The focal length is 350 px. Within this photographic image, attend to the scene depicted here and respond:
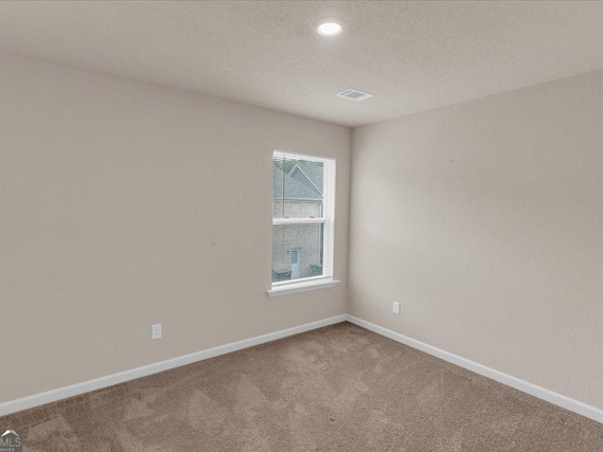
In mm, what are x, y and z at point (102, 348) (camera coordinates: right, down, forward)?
(-1530, 943, 2617)

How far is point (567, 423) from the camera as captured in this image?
2.38 meters

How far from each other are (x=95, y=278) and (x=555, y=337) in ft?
11.4

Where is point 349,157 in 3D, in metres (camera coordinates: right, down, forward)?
(0.58, -0.84, 4.22)

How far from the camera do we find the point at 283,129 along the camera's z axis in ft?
11.7

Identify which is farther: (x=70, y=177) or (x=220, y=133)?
(x=220, y=133)

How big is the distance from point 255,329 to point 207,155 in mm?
1788

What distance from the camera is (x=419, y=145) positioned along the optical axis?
138 inches

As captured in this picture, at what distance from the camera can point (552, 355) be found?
104 inches

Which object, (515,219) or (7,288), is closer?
(7,288)

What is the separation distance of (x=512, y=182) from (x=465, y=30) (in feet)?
4.70

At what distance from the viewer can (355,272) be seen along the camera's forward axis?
13.8ft

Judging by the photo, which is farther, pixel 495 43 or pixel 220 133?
pixel 220 133

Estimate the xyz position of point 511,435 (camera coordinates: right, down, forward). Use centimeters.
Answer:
(133, 133, 223)

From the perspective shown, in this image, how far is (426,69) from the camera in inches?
95.2

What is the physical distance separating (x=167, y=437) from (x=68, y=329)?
3.60 feet

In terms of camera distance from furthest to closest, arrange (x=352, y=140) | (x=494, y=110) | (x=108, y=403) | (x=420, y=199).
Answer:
(x=352, y=140)
(x=420, y=199)
(x=494, y=110)
(x=108, y=403)

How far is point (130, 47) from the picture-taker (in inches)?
83.2

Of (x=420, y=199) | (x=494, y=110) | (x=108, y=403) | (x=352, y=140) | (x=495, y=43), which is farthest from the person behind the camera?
(x=352, y=140)

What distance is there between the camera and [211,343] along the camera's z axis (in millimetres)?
3200

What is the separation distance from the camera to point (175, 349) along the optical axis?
2985 millimetres

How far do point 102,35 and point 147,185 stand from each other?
1.12 metres

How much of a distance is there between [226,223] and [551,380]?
9.52 feet
